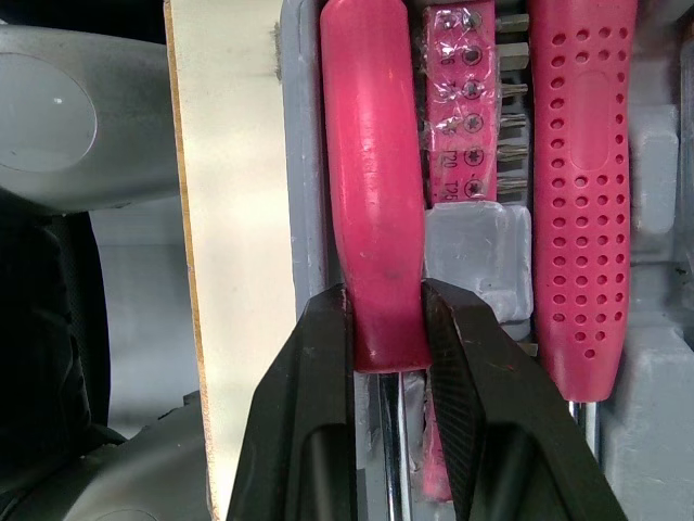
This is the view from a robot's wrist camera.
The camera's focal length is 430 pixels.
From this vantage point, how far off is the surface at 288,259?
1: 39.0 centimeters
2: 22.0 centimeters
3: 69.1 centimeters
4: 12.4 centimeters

4

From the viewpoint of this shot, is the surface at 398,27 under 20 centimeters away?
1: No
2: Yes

2

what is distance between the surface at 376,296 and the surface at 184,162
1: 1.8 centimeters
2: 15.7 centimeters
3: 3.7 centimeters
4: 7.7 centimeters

4

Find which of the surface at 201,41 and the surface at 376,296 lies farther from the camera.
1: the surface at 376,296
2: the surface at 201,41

2

